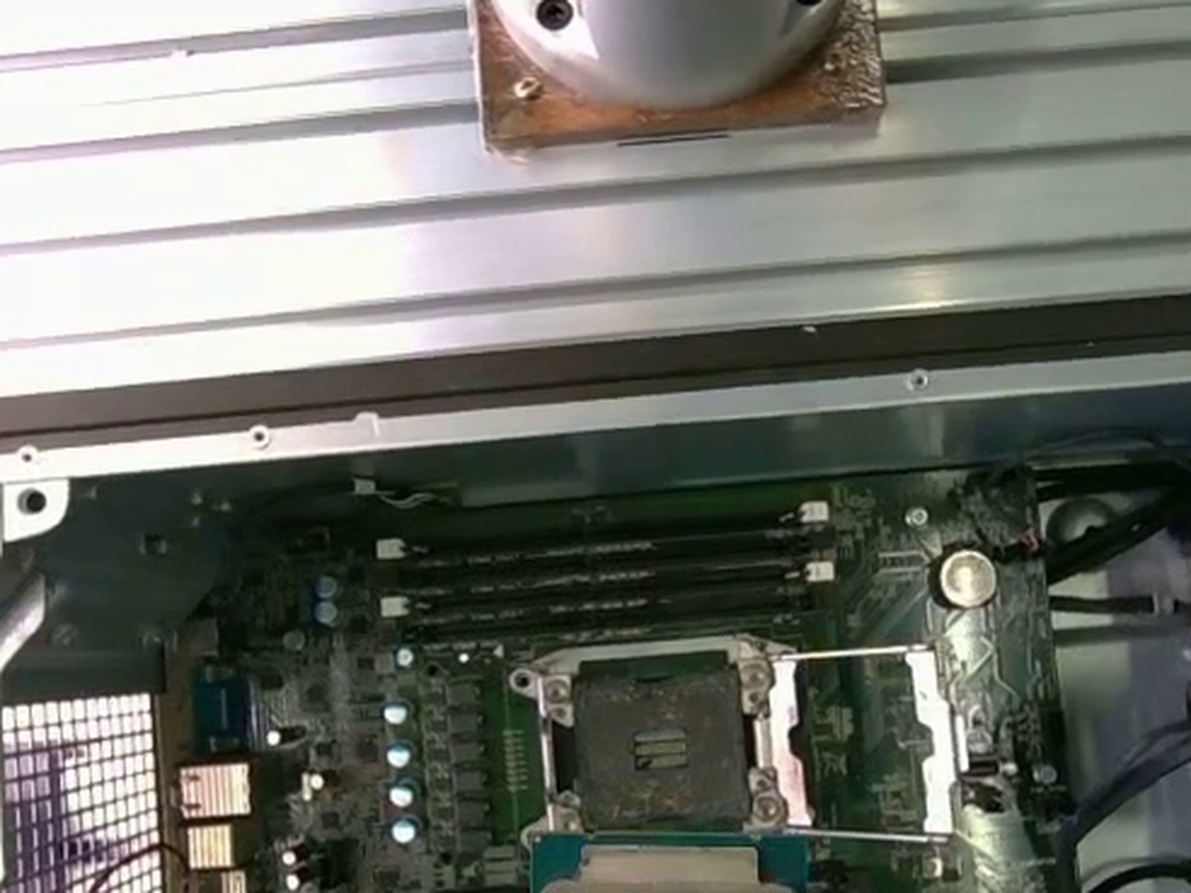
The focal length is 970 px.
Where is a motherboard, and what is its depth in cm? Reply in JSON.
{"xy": [432, 686], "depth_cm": 34.3}
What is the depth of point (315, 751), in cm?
34.2
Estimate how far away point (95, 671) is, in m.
0.274
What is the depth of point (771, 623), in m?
0.343
